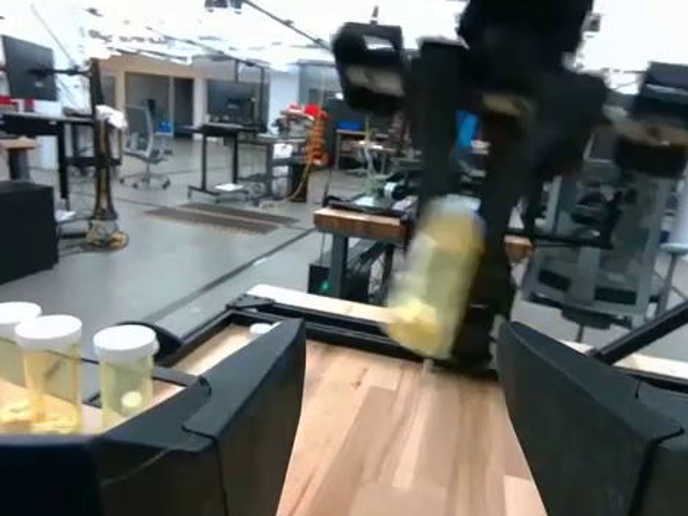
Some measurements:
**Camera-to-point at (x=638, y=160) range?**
0.22 meters.

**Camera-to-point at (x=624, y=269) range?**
1.81 meters.

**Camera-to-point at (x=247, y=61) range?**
5.01 meters.

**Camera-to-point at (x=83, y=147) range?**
4.02 meters.

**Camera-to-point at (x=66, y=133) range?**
3.86 meters.

